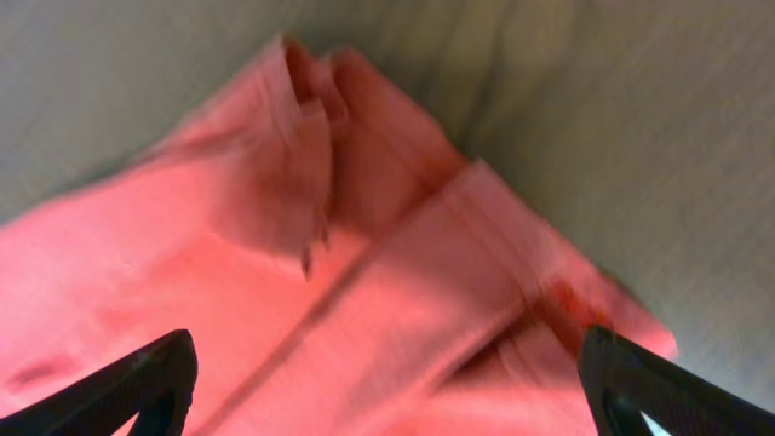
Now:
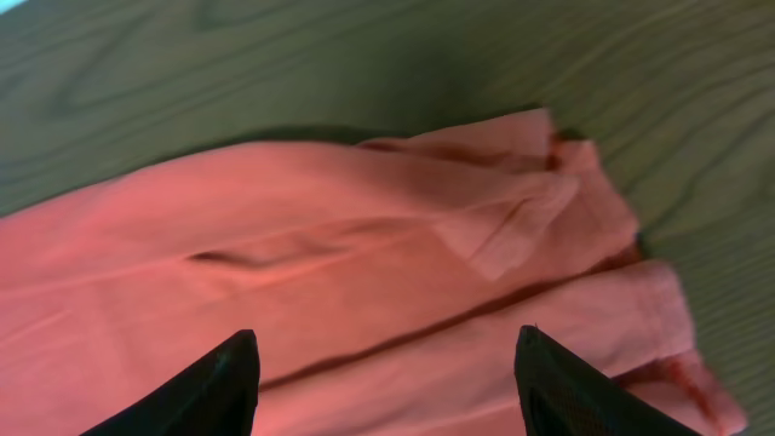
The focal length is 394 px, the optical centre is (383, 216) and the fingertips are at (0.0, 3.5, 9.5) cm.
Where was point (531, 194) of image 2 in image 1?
[285, 150]
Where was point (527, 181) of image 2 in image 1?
[280, 133]
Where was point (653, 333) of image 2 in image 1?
[501, 266]
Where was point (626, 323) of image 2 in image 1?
[467, 270]
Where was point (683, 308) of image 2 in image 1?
[524, 213]
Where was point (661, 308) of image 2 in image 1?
[499, 229]
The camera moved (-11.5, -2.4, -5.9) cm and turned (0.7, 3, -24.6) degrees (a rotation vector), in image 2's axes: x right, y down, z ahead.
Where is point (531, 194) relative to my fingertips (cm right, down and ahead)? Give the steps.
In image 1: (285, 150)
Lens distortion: small
With the camera's turn undone = (285, 150) rotated by (-0.7, -3, 24.6) degrees = (300, 115)
Parallax in x = 300 - 531 = -231 px
Pixels from centre = 300 - 383 = -83 px
Depth = (focal length × move right - pixels from centre × move ahead) / parallax = (394 × (-11.5) - (-83) × (-5.9)) / (-231) = (-4531 - 489.7) / (-231) = -5020.7 / (-231) = 21.7 cm
Right of the camera = (x - centre x) × depth / focal length = (531 - 383) × 21.7 / 394 = 8.2 cm
Down from the camera = (y - centre y) × depth / focal length = (194 - 216) × 21.7 / 394 = -1.2 cm
From the fingertips = (right, down, depth) - fingertips = (8.2, -1.2, 21.7) - (0.0, 3.5, 9.5) = (8.2, -4.7, 12.2) cm
Between the fingers? no
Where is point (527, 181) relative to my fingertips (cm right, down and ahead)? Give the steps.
In image 1: (280, 133)
Lens distortion: small
With the camera's turn undone = (280, 133) rotated by (-0.7, -3, 24.6) degrees = (302, 97)
Parallax in x = 302 - 527 = -225 px
Pixels from centre = 302 - 383 = -81 px
Depth = (focal length × move right - pixels from centre × move ahead) / parallax = (394 × (-11.5) - (-81) × (-5.9)) / (-225) = (-4531 - 477.9) / (-225) = -5008.9 / (-225) = 22.3 cm
Right of the camera = (x - centre x) × depth / focal length = (527 - 383) × 22.3 / 394 = 8.2 cm
Down from the camera = (y - centre y) × depth / focal length = (181 - 216) × 22.3 / 394 = -2.0 cm
From the fingertips = (right, down, depth) - fingertips = (8.2, -2.0, 22.3) - (0.0, 3.5, 9.5) = (8.2, -5.5, 12.8) cm
Between the fingers? no
